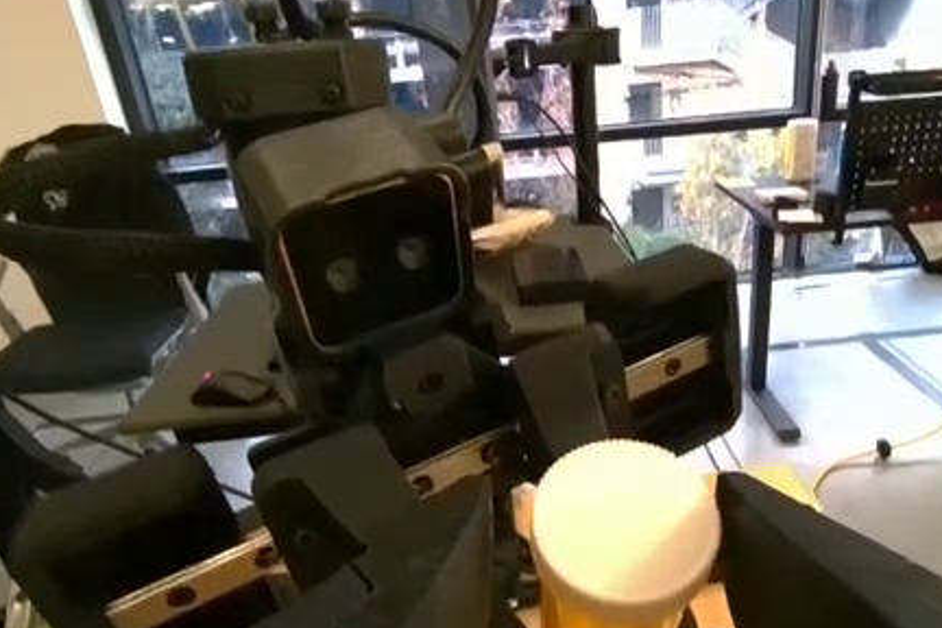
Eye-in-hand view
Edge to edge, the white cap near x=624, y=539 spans 1.0 inches.
